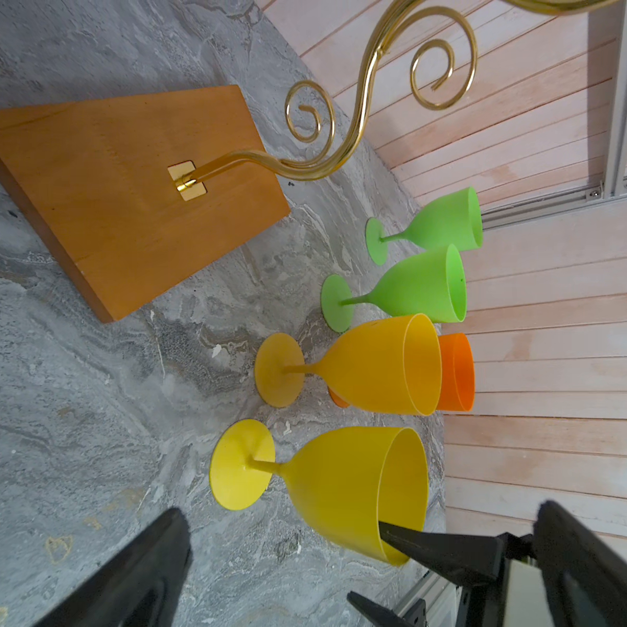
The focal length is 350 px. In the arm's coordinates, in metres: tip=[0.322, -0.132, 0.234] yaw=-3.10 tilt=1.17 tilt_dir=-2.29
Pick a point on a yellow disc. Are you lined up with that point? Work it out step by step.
Yellow disc: pixel (240, 484)
Where the gripper would land, going straight down: (47, 466)
Offset right in the image ≈ 0.143 m
Offset up in the image ≈ -0.028 m
Image right, in the arm's axes = (cos(yaw), sin(yaw)) = (cos(-3.10), sin(-3.10)) = (-0.999, -0.042)
Image up, in the arm's axes = (-sin(yaw), cos(yaw)) = (0.042, -0.999)
Move = offset right × image right + offset up × image up = 0.143 × (-0.999, -0.042) + (-0.028) × (0.042, -0.999) = (-0.144, 0.022) m
Target = tip + move = (0.322, -0.132) + (-0.144, 0.022) = (0.178, -0.110) m
Length of the move = √((-0.144)² + 0.022²) = 0.146 m
Lined up (within 0.02 m)? 0.146 ≥ 0.02, so no
